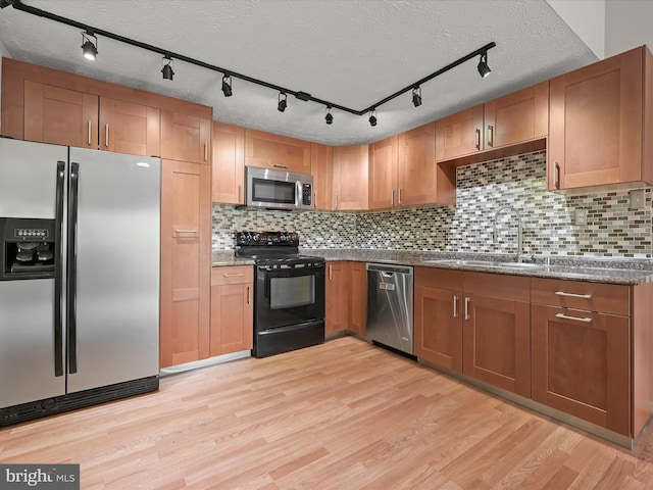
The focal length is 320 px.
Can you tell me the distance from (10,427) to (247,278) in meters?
1.74

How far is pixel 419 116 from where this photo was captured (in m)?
3.14

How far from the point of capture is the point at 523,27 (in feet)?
5.90

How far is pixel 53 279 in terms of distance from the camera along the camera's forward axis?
77.4 inches

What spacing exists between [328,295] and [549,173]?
88.8 inches

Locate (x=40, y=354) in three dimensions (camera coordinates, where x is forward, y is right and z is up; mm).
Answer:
(1940, -1744, -669)

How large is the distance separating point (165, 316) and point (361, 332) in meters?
1.93

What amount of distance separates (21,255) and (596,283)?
330cm

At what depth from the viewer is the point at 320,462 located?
62.4 inches

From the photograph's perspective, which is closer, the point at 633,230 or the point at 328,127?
the point at 633,230

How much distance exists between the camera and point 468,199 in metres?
3.12

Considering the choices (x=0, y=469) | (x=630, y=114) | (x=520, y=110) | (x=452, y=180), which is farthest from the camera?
(x=452, y=180)

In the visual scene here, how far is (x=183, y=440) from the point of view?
176 centimetres

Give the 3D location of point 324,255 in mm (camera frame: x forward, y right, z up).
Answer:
(3977, -19, -134)

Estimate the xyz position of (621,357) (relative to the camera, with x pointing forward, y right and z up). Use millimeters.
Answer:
(1655, 1536, -586)

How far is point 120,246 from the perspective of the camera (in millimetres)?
2174

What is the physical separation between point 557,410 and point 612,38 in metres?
2.50

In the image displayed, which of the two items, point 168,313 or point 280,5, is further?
point 168,313

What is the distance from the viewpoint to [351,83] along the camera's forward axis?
246 cm

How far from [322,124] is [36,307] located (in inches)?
109

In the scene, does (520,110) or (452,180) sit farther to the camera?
(452,180)

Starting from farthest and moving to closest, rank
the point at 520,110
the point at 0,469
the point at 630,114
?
the point at 520,110 > the point at 630,114 > the point at 0,469

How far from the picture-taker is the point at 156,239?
2.29 m
